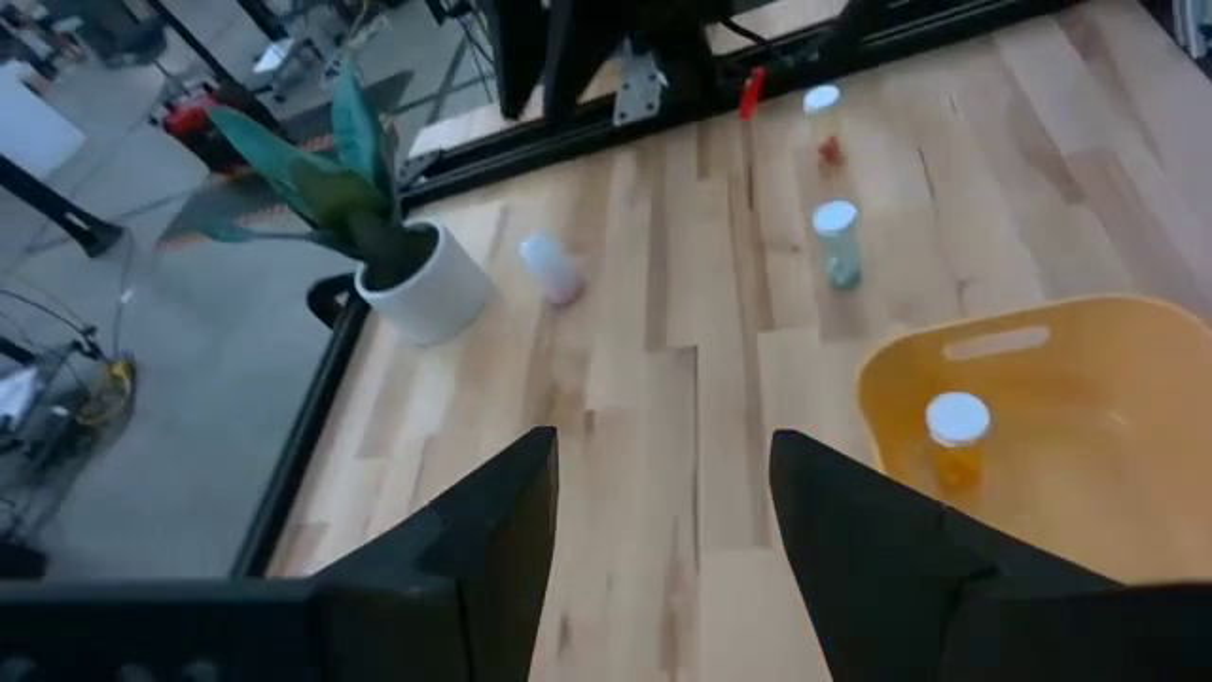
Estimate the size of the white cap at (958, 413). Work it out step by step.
True size ≈ 2.6 cm
Endpoints: (958, 393), (958, 446)
Apparent size = 446 − 393 = 53 px
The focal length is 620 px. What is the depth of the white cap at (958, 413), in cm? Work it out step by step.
Distance = focal length × true size ÷ apparent size = 620 × 2.6 ÷ 53 = 30.4 cm
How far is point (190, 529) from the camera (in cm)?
184.8
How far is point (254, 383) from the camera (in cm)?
216.4
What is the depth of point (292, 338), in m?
2.23
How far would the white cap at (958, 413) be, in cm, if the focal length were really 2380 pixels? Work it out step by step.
Distance = focal length × true size ÷ apparent size = 2380 × 2.6 ÷ 53 = 116.8 cm
